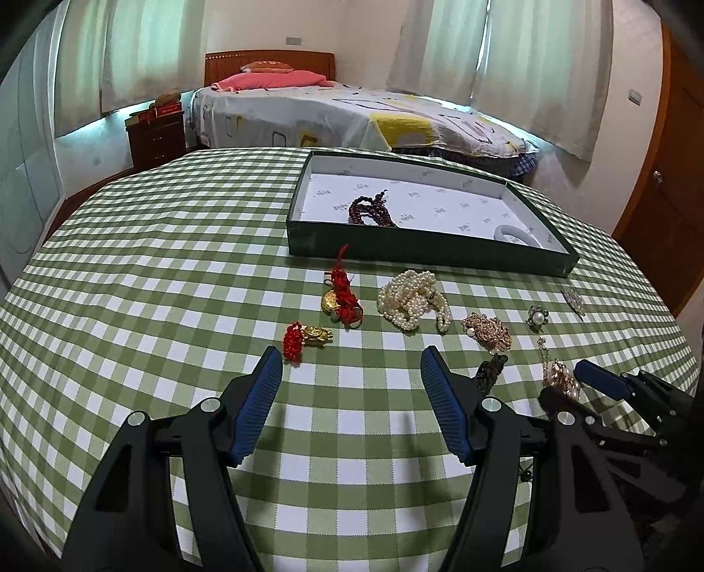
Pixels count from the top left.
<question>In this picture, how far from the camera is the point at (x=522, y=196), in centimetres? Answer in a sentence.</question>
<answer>Relative to the camera, the point at (x=522, y=196) sits at a depth of 34.9 centimetres.</answer>
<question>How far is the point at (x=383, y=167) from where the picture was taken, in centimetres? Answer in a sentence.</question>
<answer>In this image, the depth of the point at (x=383, y=167) is roughly 37.6 centimetres.</answer>
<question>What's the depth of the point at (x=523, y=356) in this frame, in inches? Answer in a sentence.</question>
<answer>From the lens, the point at (x=523, y=356) is about 6.9 inches away.</answer>
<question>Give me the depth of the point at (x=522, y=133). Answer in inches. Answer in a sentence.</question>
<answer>Along the camera's viewing axis, the point at (x=522, y=133) is 51.1 inches out.</answer>
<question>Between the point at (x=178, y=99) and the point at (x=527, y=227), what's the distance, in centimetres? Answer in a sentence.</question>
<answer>The actual distance between the point at (x=178, y=99) and the point at (x=527, y=227) is close to 227.3 centimetres.</answer>
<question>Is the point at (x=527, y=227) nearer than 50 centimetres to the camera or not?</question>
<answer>yes</answer>
